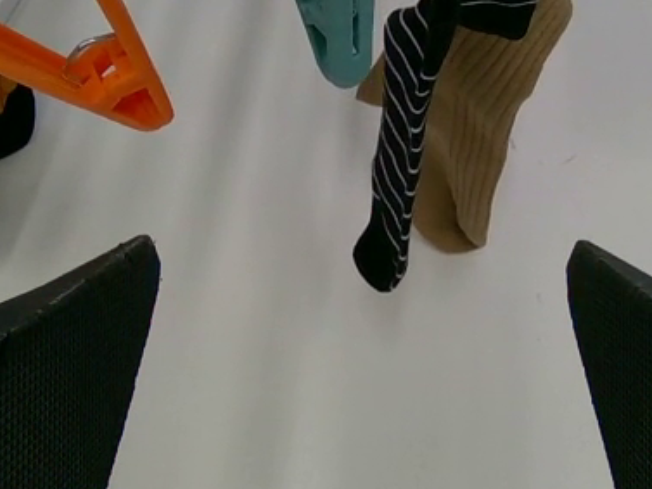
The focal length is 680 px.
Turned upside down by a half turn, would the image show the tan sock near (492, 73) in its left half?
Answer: Yes.
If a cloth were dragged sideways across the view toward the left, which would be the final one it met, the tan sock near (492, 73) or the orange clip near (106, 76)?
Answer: The orange clip.
